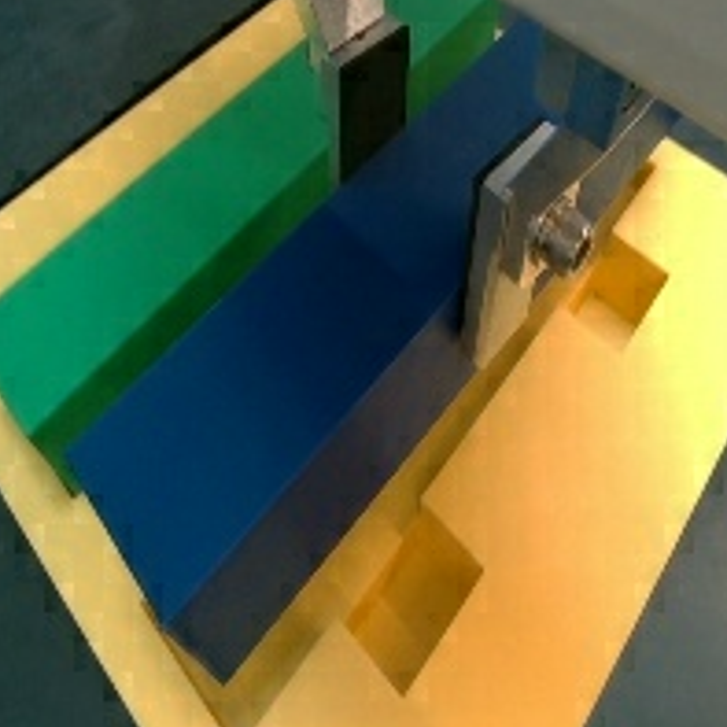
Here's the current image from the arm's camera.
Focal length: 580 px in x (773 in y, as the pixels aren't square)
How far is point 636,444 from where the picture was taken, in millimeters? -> 164
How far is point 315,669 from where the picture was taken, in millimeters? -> 143
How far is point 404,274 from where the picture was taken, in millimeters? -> 126
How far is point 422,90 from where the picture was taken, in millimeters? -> 213
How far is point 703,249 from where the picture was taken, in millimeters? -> 195
